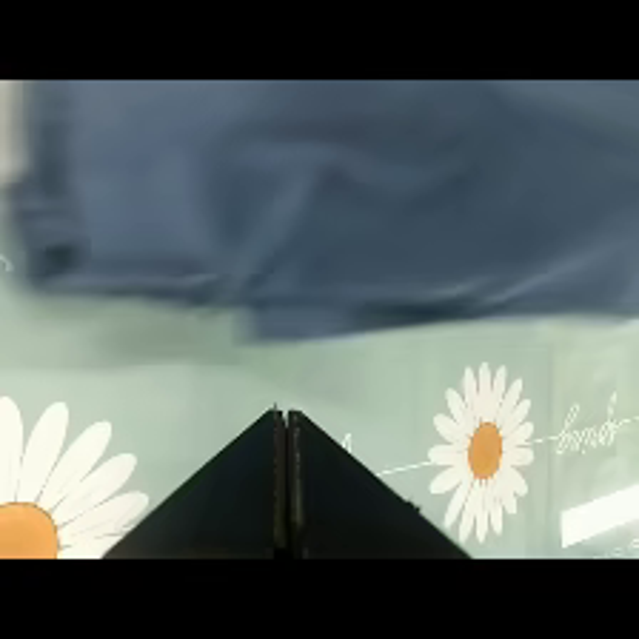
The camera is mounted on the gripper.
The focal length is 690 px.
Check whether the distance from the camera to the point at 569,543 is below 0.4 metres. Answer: No
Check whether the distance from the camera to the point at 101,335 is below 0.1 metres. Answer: No
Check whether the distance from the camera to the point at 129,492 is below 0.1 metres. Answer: No
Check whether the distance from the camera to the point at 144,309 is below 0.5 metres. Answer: Yes
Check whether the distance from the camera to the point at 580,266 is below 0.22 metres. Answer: No
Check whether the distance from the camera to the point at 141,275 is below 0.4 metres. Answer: Yes
